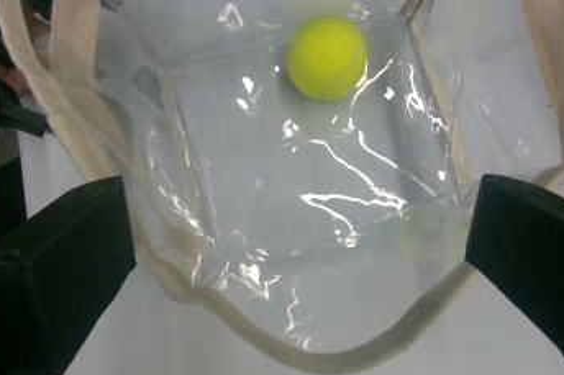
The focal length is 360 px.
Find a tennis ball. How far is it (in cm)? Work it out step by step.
Location: (327, 51)
Edges: (287, 58), (366, 58)
Size in pixels = 366 - 287 = 79 px
Physical size: about 6.8 cm
Depth = focal length * physical size / size in pixels = 360 * 6.8 / 79 = 31.0 cm
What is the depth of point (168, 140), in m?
0.331
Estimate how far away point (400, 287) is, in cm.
31.4
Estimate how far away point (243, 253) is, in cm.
31.9
